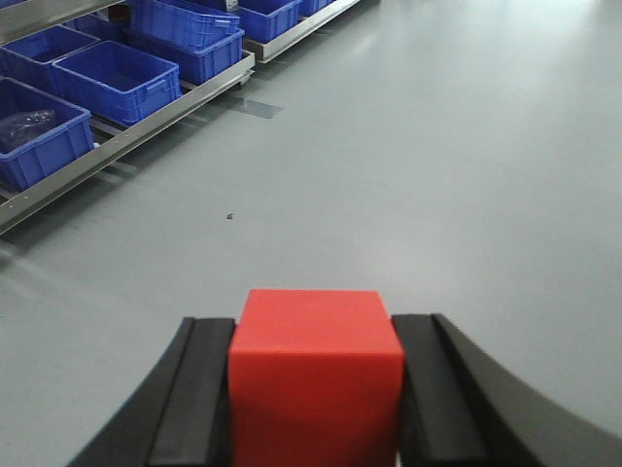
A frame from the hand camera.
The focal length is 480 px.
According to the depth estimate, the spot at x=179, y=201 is 6.2ft from the camera.
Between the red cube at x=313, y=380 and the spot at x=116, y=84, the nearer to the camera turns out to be the red cube at x=313, y=380.
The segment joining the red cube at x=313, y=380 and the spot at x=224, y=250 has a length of 5.2ft.
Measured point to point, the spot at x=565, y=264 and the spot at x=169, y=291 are 4.1ft apart.
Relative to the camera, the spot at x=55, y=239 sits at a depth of 5.8ft.
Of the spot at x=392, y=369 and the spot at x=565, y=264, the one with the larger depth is the spot at x=565, y=264.
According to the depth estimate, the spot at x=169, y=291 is 5.0ft from the camera.
